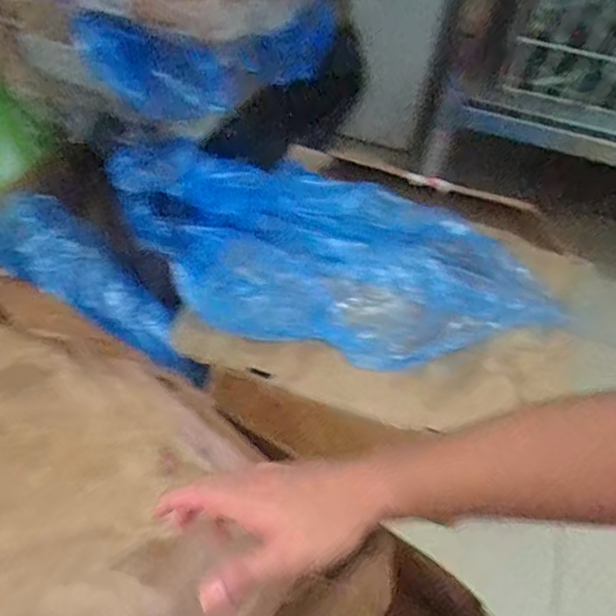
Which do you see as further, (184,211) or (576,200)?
(576,200)

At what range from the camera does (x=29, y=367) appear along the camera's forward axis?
0.693 meters

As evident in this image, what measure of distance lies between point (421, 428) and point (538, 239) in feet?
1.551

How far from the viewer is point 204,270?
858 mm

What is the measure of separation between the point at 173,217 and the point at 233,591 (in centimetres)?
60.4

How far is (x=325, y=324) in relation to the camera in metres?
0.847

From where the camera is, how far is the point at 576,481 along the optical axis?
1.130 ft

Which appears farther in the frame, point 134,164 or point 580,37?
point 580,37

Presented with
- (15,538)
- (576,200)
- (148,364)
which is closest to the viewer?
(15,538)

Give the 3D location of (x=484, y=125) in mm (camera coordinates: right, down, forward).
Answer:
(341, -352, 1055)

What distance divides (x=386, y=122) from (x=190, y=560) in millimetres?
1029

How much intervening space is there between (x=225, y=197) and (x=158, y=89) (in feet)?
0.601

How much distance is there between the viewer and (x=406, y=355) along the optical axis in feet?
2.698

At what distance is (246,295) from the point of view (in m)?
0.863

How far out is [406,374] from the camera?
0.798 m

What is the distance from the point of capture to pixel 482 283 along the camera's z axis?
0.910m

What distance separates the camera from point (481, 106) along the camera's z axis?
3.351 ft

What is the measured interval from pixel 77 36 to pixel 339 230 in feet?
1.539

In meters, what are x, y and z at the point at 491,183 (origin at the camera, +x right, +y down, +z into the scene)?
(0.408, -0.278, 1.220)

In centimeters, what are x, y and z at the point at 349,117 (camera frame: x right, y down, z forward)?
(10.1, -46.3, 132.8)

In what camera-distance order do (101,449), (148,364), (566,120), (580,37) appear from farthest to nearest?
(566,120) → (580,37) → (148,364) → (101,449)

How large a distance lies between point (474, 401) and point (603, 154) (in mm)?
534

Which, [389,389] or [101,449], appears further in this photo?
[389,389]
